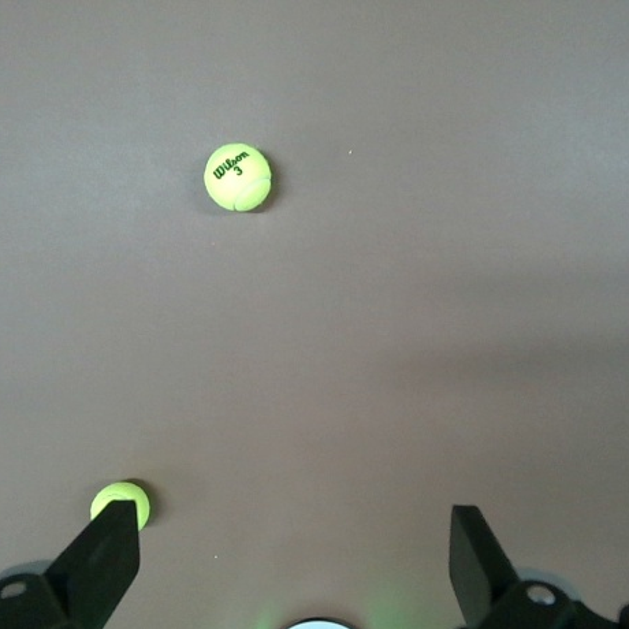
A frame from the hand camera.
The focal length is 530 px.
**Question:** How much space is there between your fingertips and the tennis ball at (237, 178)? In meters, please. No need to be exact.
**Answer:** 0.43

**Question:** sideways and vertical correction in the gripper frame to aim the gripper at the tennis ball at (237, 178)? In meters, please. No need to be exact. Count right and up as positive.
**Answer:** [-0.08, 0.19]

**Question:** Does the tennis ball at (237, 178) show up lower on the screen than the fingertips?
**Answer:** no

